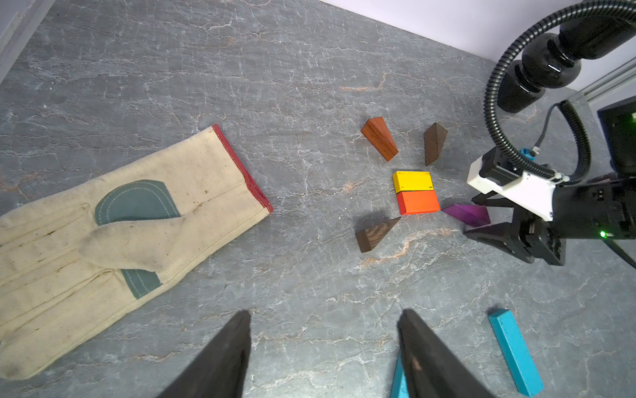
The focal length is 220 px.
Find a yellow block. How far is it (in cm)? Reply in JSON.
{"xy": [407, 180], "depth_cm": 33.6}
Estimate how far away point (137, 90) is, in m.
0.287
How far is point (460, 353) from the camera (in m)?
0.288
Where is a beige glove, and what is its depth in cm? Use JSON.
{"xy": [80, 271], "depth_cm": 20.7}
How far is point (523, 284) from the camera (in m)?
0.349
